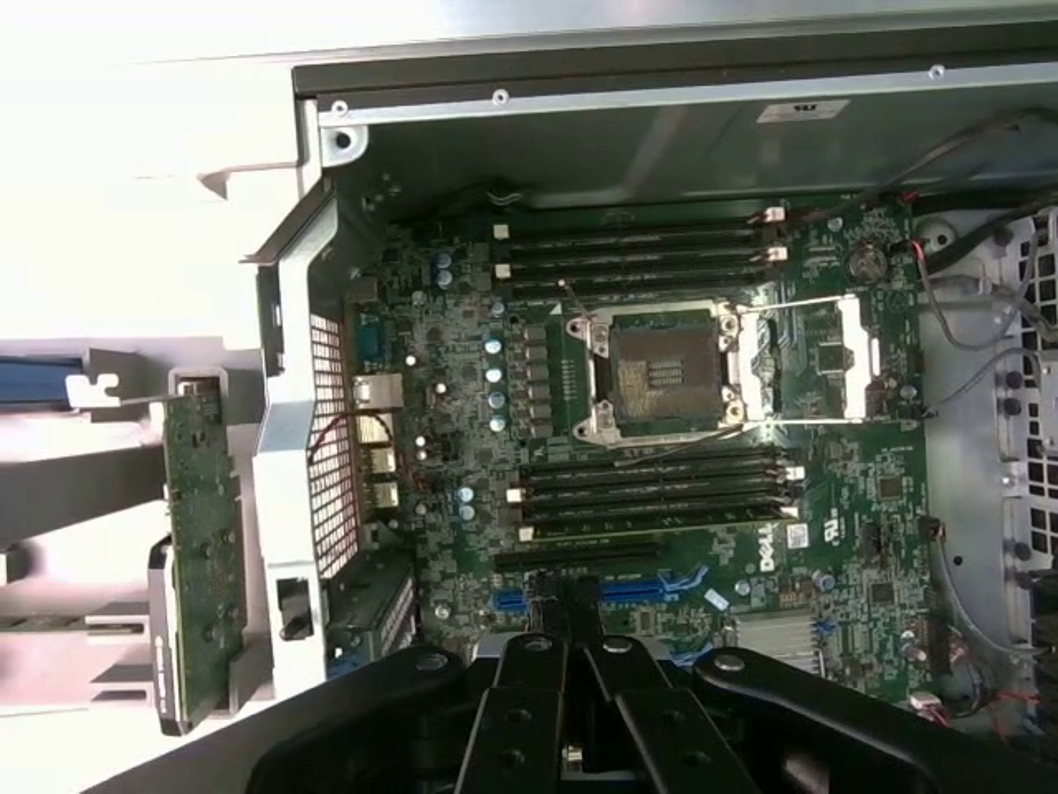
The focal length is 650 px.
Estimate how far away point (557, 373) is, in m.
0.350
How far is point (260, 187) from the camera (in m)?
0.202
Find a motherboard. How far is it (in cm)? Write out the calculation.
Position in the image: (658, 401)
Endpoints: (626, 207), (647, 636)
Size in the image = sqrt((647 - 626)^2 + (636 - 207)^2) = 430 px
True size: about 23.2 cm
Depth = focal length * true size / size in the image = 650 * 23.2 / 430 = 35.1 cm
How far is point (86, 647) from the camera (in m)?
0.364
